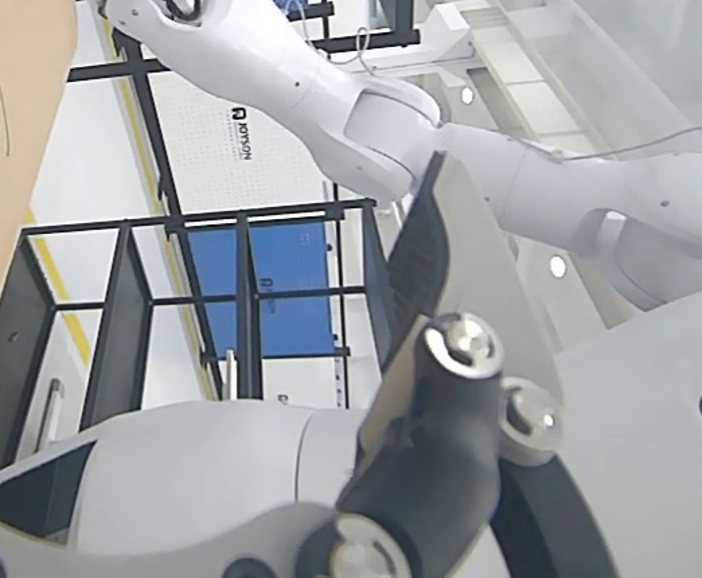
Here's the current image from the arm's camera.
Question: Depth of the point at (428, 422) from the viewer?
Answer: 8.4 centimeters.

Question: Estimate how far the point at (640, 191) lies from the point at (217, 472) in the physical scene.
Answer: 41.8 centimeters.

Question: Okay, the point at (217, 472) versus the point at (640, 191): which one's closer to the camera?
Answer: The point at (217, 472).

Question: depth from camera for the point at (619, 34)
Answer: 536.4 centimeters.

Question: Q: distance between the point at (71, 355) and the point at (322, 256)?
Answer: 197.7 centimeters.

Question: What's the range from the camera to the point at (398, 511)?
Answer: 7.7 centimeters.

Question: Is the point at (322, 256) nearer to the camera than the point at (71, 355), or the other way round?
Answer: The point at (71, 355).

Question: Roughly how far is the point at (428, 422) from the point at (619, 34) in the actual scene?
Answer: 596.0 centimeters.

